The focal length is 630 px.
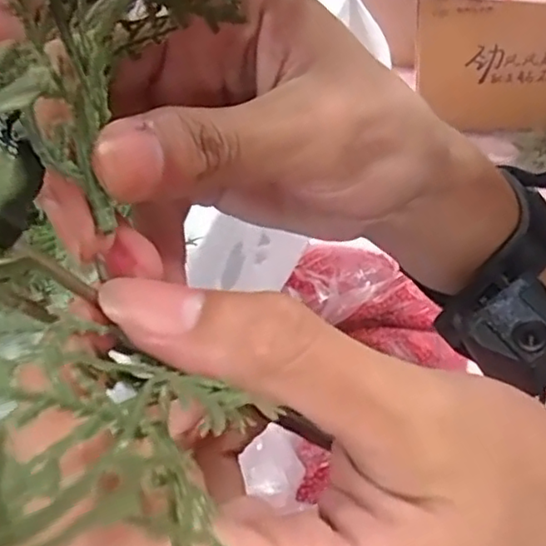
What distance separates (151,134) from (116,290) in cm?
3.4

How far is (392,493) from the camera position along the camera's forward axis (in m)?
0.119

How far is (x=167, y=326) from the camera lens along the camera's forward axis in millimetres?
116

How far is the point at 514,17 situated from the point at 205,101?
1.466 m

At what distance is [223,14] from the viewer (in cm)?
14.9

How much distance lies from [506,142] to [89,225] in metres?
1.580

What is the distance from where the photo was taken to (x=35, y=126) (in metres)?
0.118

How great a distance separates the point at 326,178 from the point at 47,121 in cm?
6.8

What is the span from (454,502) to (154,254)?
7.6 cm

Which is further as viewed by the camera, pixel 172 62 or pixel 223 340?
pixel 172 62

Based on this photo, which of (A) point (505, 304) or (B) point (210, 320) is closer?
(B) point (210, 320)

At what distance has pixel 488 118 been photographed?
157.7 centimetres

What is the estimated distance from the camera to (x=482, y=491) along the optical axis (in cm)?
12.1

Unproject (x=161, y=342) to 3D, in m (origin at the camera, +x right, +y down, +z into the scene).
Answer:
(-0.020, 0.012, 0.115)

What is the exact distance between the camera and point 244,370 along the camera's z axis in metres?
0.112

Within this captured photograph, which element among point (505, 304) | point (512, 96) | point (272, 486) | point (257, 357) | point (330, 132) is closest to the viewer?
point (257, 357)

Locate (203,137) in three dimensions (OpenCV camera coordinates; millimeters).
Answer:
(-16, -30, 138)

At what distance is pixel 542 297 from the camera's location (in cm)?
21.4

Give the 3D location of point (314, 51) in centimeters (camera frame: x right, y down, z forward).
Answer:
(1.1, -5.7, 15.7)

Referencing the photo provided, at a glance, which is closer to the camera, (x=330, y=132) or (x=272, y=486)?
(x=330, y=132)

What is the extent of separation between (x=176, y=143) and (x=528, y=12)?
150.6 cm

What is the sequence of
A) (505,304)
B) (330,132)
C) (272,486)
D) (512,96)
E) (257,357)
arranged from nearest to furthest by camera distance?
1. (257,357)
2. (330,132)
3. (505,304)
4. (272,486)
5. (512,96)

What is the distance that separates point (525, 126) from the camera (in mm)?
1596
